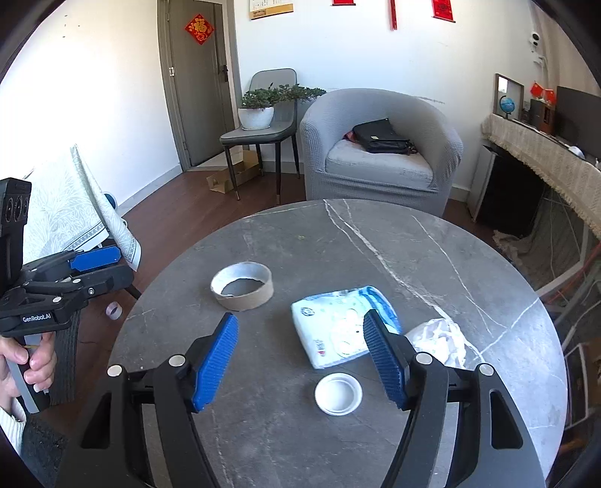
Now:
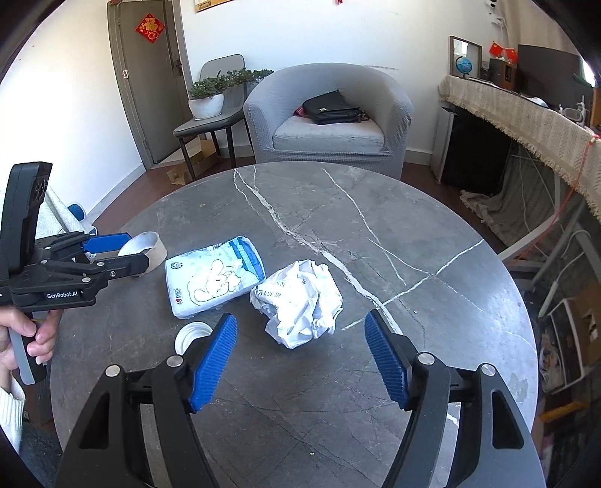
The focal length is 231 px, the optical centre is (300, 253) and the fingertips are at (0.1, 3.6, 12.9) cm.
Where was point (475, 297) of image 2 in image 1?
[534, 347]
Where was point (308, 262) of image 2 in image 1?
[445, 321]
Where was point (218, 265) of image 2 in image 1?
[352, 315]
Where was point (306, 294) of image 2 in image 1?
[448, 350]
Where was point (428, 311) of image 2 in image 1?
[507, 358]
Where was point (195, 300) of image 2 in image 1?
[340, 352]
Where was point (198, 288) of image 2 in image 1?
[341, 339]
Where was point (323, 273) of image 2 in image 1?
[457, 332]
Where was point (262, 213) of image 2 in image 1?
[371, 258]
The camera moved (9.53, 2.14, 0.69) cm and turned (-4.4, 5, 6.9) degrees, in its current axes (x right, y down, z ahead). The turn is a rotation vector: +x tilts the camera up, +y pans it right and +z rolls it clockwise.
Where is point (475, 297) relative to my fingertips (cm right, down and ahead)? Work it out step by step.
Match in image 1: (534, 347)
Lens distortion: too large to triangulate
Depth by eye ~ 14.6 cm
Right of the camera ~ 14.3 cm
Down from the camera ~ 3.7 cm
Offset = (right, down, depth) - fingertips = (14.3, 3.7, 14.6) - (0.1, 3.6, 12.9) = (14.2, 0.1, 1.7) cm
Between the fingers? no
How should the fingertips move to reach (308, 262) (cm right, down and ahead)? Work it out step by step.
Match in image 1: (445, 321)
Lens distortion: too large to triangulate
Depth by eye ~ 14.6 cm
Right of the camera = (x - centre x) * depth / focal length = (308 - 300) * 14.6 / 231 = 0.5 cm
Down from the camera = (y - centre y) * depth / focal length = (262 - 253) * 14.6 / 231 = 0.6 cm
Offset = (right, down, depth) - fingertips = (0.5, 0.6, 14.6) - (0.1, 3.6, 12.9) = (0.4, -3.0, 1.7) cm
Between the fingers? no
